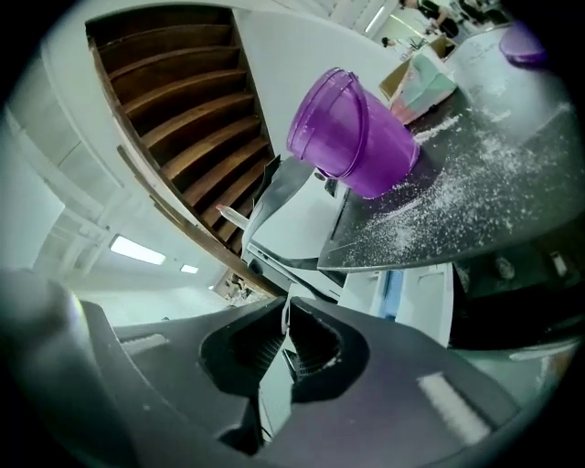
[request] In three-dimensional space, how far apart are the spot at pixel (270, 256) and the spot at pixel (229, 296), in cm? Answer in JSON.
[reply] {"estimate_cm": 468.3}
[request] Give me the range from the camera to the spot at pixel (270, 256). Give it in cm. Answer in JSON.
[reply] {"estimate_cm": 60.2}
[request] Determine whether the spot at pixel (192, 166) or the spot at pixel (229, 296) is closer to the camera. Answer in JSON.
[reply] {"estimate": "spot at pixel (192, 166)"}
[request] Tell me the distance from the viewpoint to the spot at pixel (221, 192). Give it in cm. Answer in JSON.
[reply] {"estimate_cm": 131.7}
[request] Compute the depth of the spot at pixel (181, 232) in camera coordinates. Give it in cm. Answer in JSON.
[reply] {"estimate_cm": 129.1}
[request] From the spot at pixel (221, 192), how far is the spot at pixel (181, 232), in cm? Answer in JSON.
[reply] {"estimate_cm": 64.3}
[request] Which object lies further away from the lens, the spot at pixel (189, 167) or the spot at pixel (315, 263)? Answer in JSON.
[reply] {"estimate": "spot at pixel (189, 167)"}
